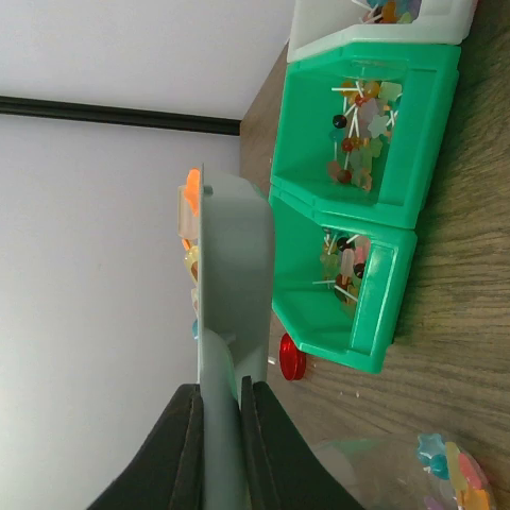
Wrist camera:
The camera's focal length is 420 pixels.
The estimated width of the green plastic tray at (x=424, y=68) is 12 cm.
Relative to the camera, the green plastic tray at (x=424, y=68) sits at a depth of 27 cm.
